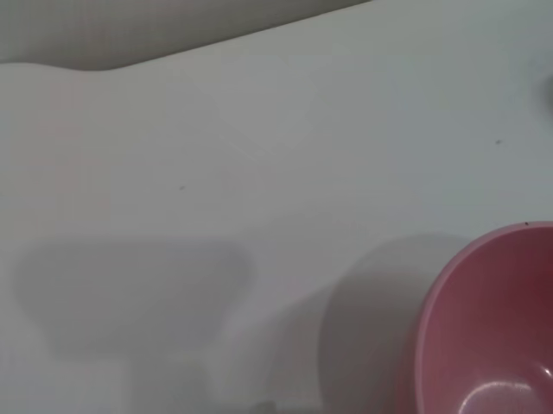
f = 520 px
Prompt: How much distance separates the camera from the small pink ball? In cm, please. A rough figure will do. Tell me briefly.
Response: I can't answer that: there isn't a small pink ball in the photo.

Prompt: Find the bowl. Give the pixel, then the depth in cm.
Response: x=489, y=328, 23 centimeters

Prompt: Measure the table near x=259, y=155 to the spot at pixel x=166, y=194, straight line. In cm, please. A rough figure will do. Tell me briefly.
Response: Close to 6 centimeters.

